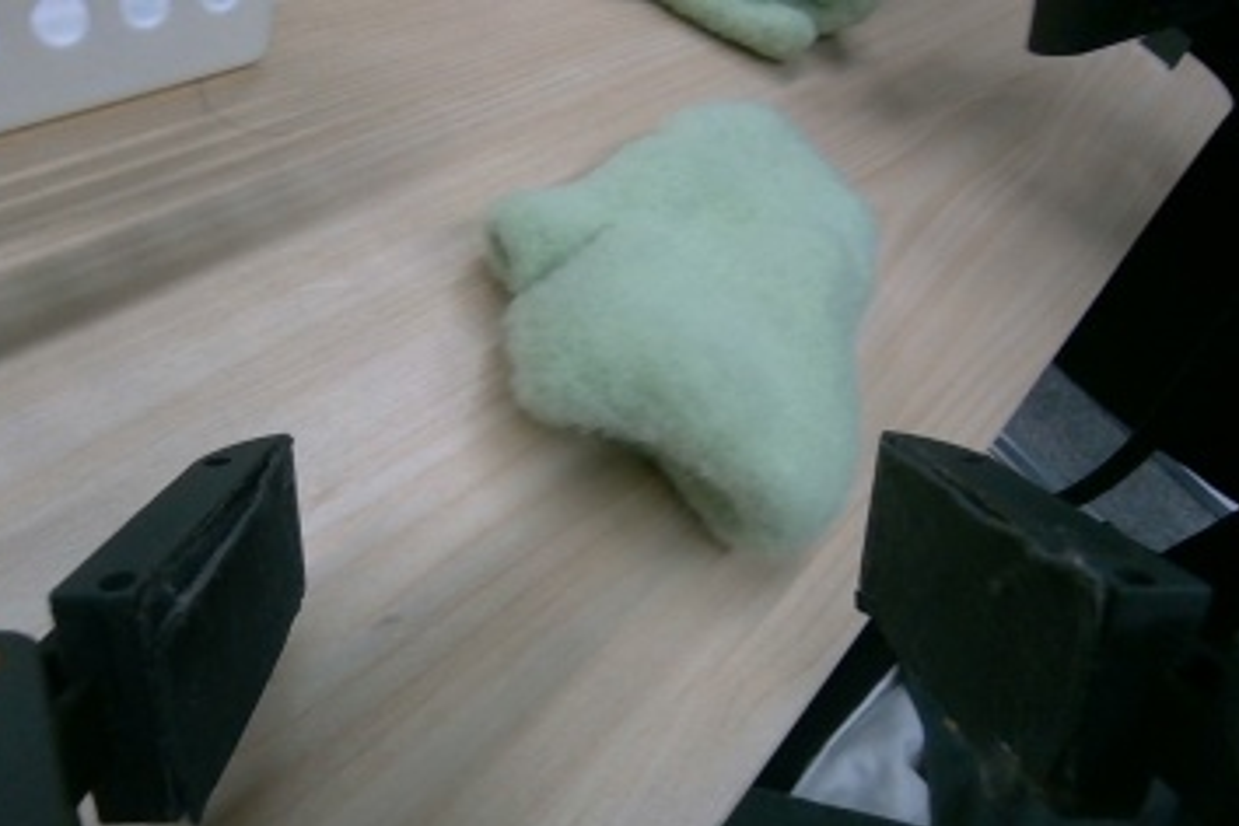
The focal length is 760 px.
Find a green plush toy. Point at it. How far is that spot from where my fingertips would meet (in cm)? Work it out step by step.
Where the fingertips would meet: at (589, 470), depth ≈ 11.4 cm
Green plush toy: at (687, 264), depth ≈ 14.3 cm
Ahead = object depth - fingertip depth = 14.3 - 11.4 = 2.9 cm
Right of the fingertips ≈ 2.1 cm
Down from the fingertips ≈ -3.7 cm
Straight-line distance = √(ahead² + right² + down²) = √(2.9² + 2.1² + (-3.7)²) = 5.1 cm
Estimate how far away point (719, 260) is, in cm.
14.7
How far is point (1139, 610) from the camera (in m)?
0.060
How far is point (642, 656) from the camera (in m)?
0.129
